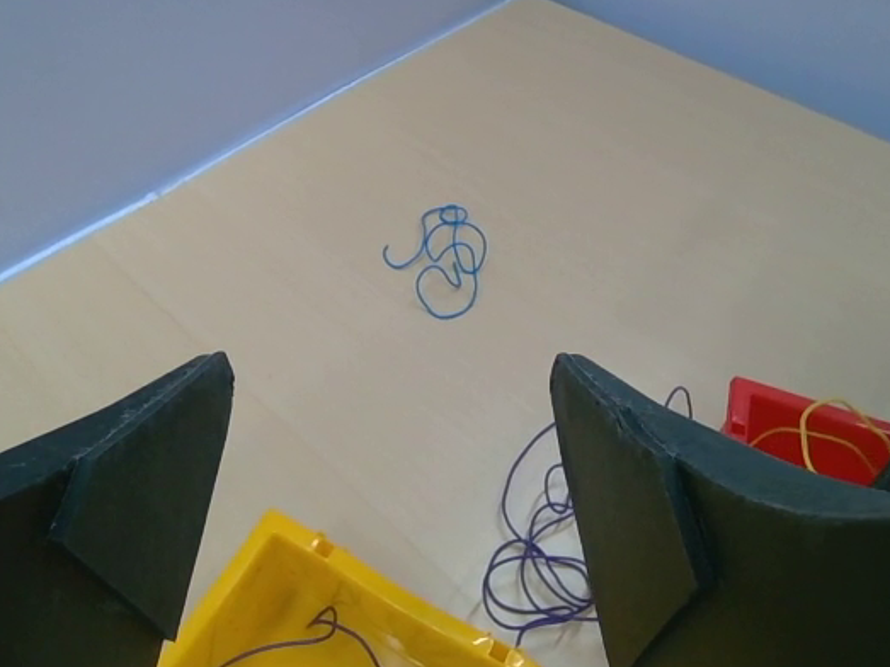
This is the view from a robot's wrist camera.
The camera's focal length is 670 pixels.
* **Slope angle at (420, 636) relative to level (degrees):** 87
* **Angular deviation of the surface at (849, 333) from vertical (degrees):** 90
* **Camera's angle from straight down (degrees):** 37
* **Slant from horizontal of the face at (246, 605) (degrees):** 88
